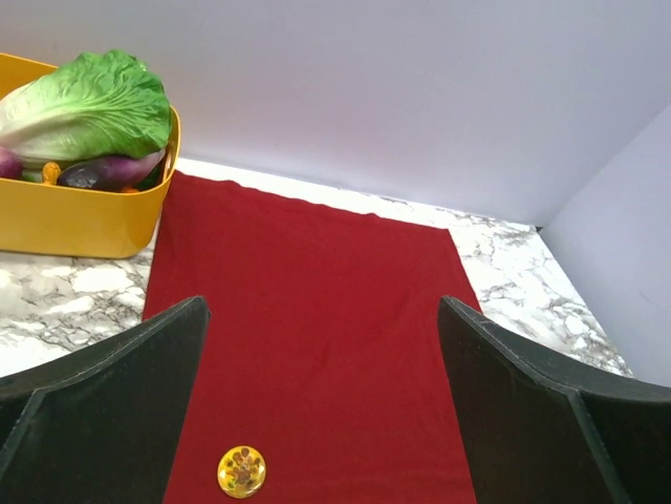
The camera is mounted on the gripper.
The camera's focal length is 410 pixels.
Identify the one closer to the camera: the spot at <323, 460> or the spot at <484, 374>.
The nearer one is the spot at <484, 374>.

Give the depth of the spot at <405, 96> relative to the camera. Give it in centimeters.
It's 64.6 cm away.

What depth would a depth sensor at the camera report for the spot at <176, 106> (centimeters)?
I'd estimate 59.2 cm.

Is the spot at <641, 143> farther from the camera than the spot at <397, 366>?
Yes

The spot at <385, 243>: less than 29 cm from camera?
No

